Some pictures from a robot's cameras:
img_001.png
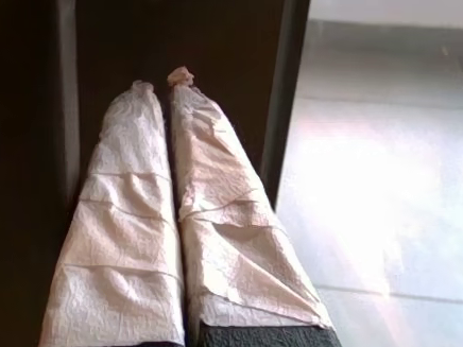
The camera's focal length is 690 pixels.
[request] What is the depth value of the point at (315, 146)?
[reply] roughly 1.7 metres
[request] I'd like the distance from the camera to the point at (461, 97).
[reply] roughly 2.0 metres
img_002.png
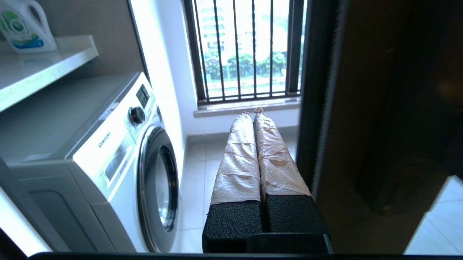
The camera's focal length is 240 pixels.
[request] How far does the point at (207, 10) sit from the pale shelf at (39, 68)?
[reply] roughly 1.2 metres
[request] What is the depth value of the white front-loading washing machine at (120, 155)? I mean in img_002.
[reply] roughly 0.6 metres
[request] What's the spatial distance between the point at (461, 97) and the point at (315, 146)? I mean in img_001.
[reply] roughly 0.5 metres
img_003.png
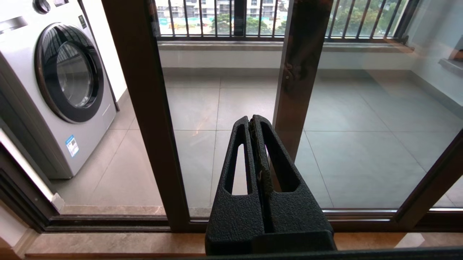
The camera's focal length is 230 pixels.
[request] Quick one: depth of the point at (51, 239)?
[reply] roughly 1.0 metres
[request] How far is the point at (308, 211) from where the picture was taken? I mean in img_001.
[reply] roughly 1.6 metres
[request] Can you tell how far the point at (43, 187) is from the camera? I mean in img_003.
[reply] roughly 0.9 metres
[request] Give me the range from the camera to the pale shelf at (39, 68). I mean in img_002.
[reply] roughly 0.7 metres
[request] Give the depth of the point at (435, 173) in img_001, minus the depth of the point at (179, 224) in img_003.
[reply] 0.8 metres
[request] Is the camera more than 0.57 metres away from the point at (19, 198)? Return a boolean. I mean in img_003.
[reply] true
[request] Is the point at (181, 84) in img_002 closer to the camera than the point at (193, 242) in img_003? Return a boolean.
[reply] false
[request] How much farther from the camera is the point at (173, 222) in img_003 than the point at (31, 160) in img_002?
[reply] 0.4 metres
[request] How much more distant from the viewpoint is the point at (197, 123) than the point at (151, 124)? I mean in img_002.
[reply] roughly 1.1 metres
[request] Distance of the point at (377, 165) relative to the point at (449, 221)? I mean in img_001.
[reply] roughly 0.2 metres
